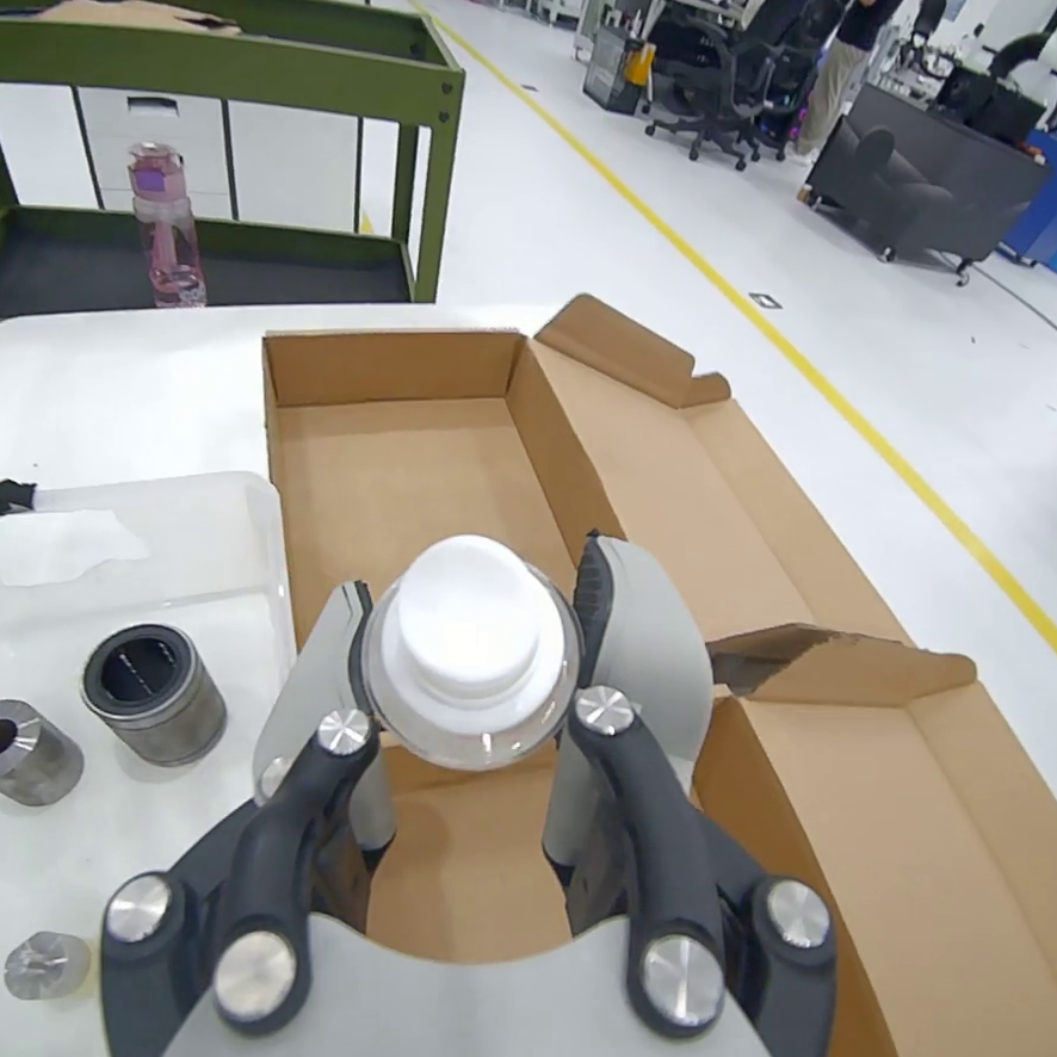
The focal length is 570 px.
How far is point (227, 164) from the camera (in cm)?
158.3
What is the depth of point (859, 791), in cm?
31.5
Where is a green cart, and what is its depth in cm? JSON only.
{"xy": [111, 49], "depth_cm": 49.6}
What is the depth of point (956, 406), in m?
2.04
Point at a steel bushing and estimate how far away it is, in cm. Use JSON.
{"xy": [16, 755], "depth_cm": 25.4}
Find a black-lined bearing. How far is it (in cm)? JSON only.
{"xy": [153, 703], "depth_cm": 25.9}
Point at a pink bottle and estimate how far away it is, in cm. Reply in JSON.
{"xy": [164, 228], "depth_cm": 74.6}
